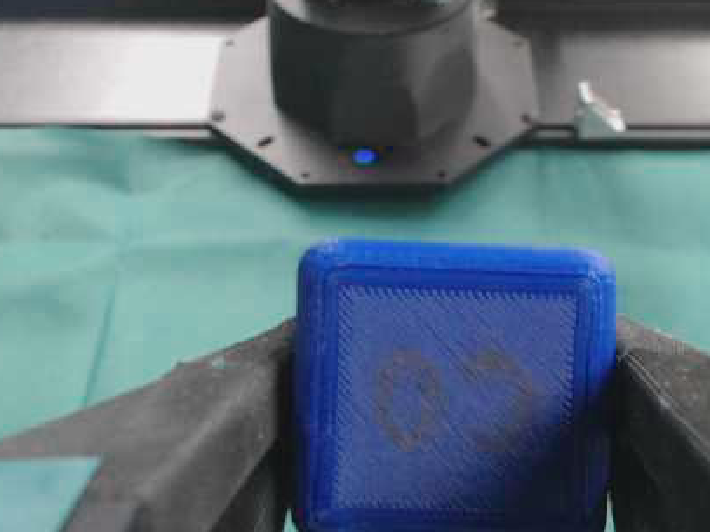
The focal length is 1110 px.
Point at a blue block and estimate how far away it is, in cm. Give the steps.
Location: (455, 364)
Edge pixels: (296, 389), (602, 401)
Size in pixels = sqrt((602 - 296)^2 + (401 - 389)^2) = 306 px
Real size: about 4.1 cm
Depth = focal length * real size / size in pixels = 1110 * 4.1 / 306 = 14.9 cm
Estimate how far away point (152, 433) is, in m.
0.111
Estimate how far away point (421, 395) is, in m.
0.147
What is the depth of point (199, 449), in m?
0.113
